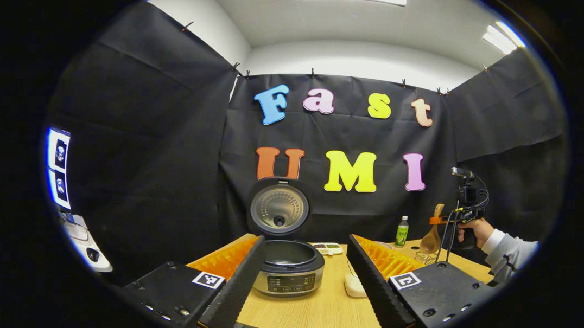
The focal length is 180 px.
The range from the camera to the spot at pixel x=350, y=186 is 41.4 in.
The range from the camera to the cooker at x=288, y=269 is 13.4 in.
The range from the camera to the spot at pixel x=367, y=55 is 64.1 in.
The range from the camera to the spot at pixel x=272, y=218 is 21.1 in.
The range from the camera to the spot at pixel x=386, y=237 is 36.7 in.
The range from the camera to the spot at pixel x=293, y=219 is 21.4 in.
